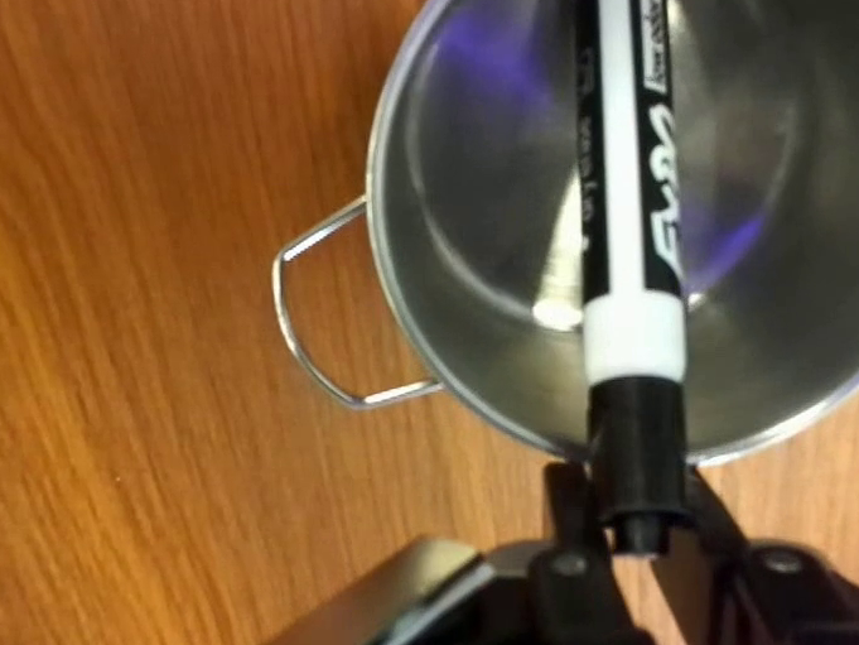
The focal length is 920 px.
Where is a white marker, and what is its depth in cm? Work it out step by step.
Location: (631, 217)
Edge pixels: (582, 261), (679, 258)
Span in the image = √((679 − 582)² + (261 − 258)²) = 97 px
Actual span ≈ 1.7 cm
Depth = focal length × actual span / span in the image = 920 × 1.7 / 97 = 16.1 cm
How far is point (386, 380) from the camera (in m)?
0.23
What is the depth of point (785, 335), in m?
0.17
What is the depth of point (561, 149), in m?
0.20
